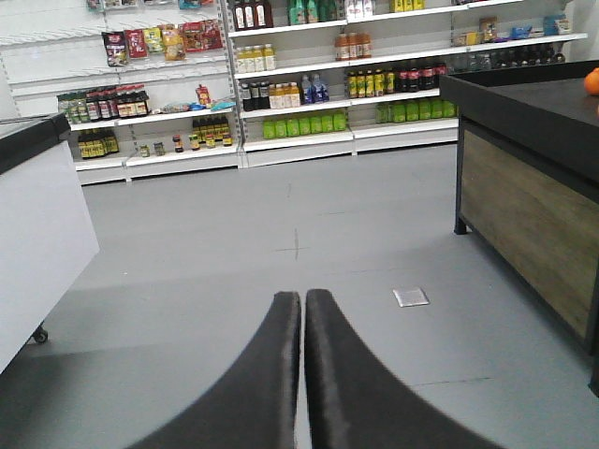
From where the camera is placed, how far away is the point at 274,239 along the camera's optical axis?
94.05 inches

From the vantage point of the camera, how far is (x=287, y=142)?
366.6 centimetres

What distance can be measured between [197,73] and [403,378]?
10.146 ft

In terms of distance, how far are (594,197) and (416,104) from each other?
2.722 m

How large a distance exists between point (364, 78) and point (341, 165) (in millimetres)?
717

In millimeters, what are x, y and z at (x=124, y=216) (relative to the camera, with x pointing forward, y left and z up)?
(2956, 1100, -42)

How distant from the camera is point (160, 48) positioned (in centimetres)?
367.1

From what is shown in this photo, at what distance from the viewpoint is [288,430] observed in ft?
0.204

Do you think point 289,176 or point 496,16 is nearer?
point 289,176

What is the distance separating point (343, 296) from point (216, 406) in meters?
1.802

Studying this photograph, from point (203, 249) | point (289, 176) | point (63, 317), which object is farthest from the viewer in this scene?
point (289, 176)

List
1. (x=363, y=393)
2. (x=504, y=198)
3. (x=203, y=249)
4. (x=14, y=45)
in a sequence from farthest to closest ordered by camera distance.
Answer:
(x=14, y=45) > (x=203, y=249) > (x=504, y=198) > (x=363, y=393)

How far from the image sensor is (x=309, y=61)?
147.70 inches

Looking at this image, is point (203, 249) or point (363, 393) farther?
point (203, 249)

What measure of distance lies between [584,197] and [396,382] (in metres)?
1.344

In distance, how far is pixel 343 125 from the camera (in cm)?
377.9

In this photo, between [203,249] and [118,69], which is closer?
[203,249]

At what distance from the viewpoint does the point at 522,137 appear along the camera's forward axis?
1356mm

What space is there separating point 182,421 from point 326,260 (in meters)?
2.067

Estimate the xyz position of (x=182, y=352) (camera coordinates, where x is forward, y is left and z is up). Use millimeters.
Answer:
(1620, 401, -497)

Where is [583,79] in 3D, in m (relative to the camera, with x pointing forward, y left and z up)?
(1.916, -1.178, 0.536)

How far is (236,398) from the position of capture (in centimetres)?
7.1

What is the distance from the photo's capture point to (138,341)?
170.6cm
